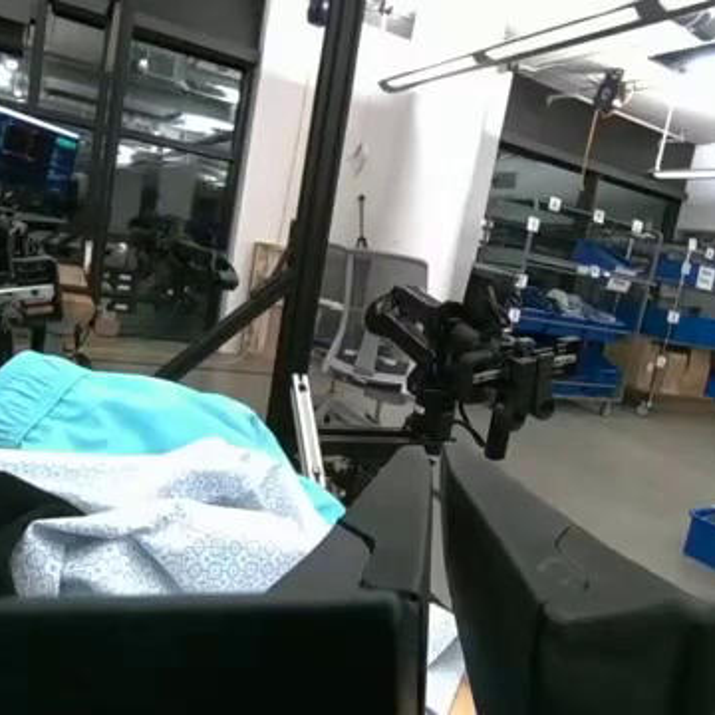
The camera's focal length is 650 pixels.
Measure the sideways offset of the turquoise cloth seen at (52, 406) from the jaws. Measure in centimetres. left: 23.8cm
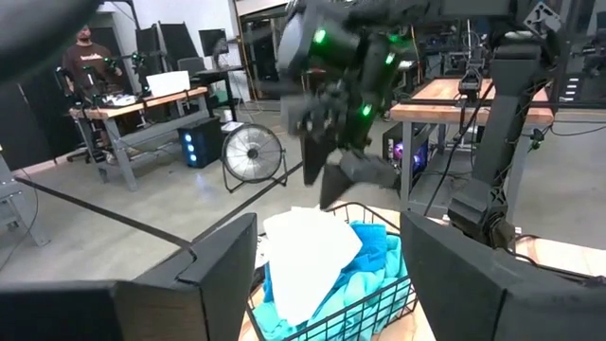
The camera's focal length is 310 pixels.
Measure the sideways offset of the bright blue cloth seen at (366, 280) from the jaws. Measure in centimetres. right: 8.2cm
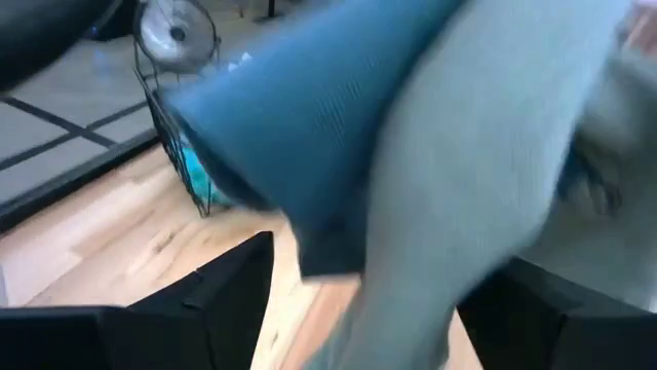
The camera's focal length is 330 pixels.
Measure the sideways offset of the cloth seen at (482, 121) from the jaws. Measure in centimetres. right: 2.1cm
